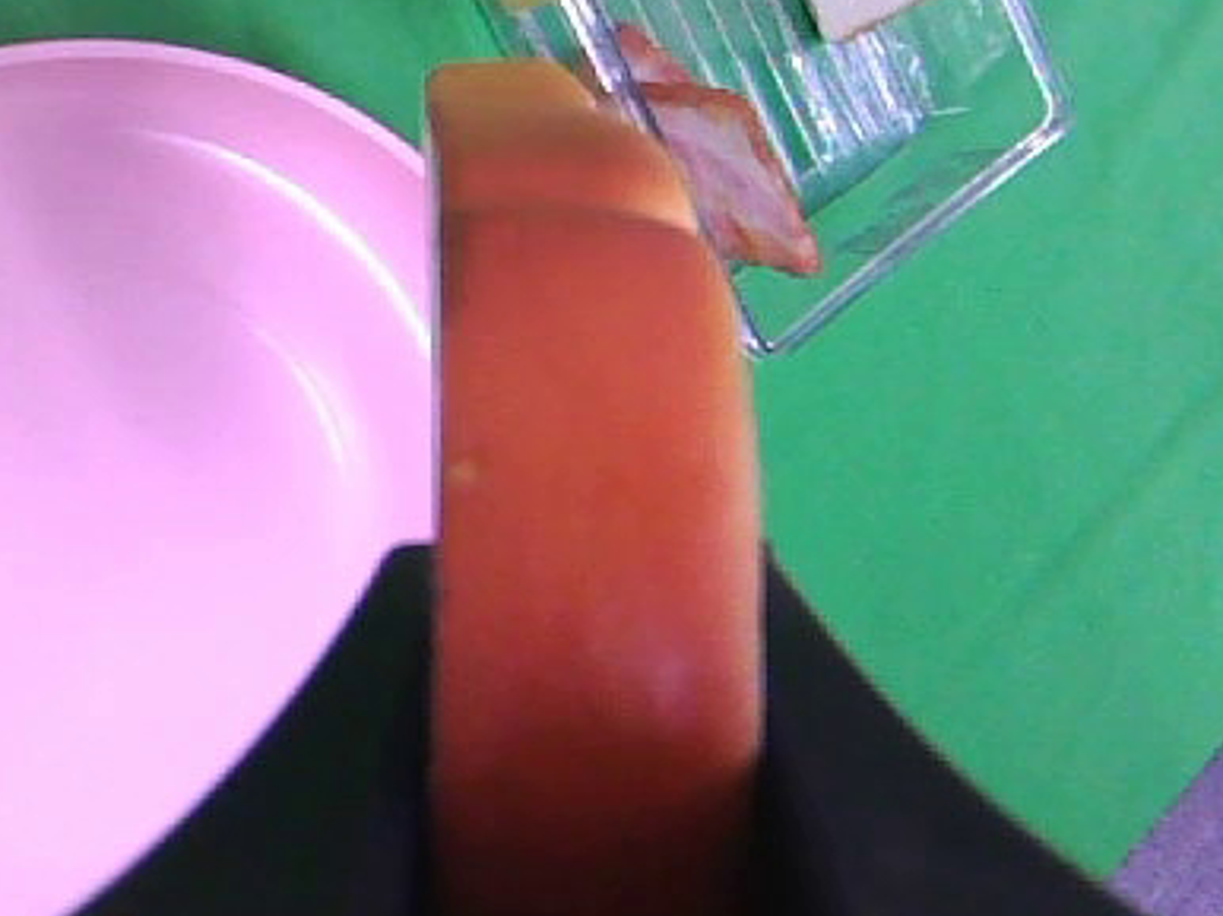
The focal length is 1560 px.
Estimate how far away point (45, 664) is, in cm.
30.6
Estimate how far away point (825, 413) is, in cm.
44.0
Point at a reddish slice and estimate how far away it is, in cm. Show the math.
Position in the image: (594, 683)
Edges: (438, 565), (755, 565)
Size in pixels = 755 - 438 = 317 px
Real size: about 1.8 cm
Distance from the camera = focal length * real size / size in pixels = 1560 * 1.8 / 317 = 8.9 cm
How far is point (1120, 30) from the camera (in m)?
0.523
